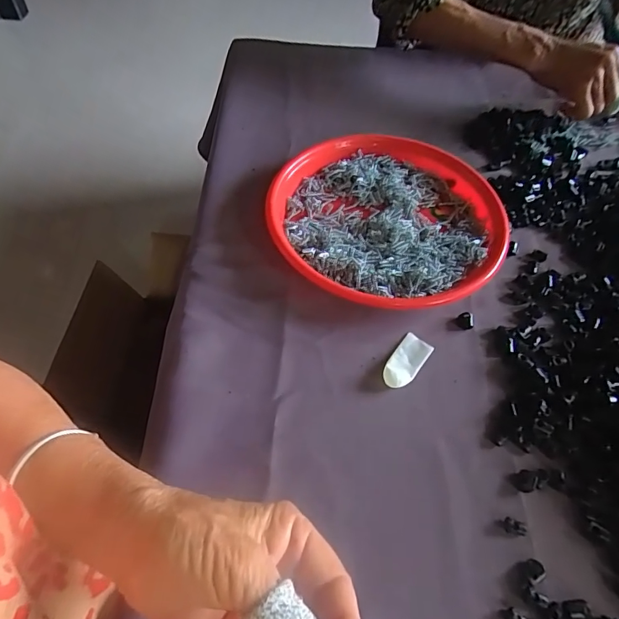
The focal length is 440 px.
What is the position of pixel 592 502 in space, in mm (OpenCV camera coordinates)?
(204, 139, 318)

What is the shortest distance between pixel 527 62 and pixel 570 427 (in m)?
0.431

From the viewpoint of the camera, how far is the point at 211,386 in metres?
0.357

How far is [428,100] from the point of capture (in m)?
0.642

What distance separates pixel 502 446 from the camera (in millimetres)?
341

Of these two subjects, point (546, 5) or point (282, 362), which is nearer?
point (282, 362)

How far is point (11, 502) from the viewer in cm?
21.2

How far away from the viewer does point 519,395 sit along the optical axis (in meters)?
0.361

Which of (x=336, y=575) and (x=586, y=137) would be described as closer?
(x=336, y=575)

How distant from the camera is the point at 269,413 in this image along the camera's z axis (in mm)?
351

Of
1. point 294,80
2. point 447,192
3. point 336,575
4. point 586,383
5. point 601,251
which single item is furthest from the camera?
point 294,80

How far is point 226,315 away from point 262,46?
485 millimetres

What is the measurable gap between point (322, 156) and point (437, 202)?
0.454ft

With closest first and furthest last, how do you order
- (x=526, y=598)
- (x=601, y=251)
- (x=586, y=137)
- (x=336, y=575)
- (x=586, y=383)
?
(x=336, y=575)
(x=526, y=598)
(x=586, y=383)
(x=601, y=251)
(x=586, y=137)

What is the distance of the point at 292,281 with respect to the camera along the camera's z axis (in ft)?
1.372

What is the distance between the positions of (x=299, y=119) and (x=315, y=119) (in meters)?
0.026

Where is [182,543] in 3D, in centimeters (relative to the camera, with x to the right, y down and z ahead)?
(-5.7, 10.5, 19.7)

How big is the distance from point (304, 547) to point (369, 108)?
2.014 ft

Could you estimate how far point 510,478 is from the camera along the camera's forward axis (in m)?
0.329

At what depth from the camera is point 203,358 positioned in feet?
1.210

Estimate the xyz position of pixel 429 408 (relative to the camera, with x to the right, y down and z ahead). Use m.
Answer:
(0.097, 0.080, 0.357)

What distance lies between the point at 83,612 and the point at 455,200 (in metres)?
0.479
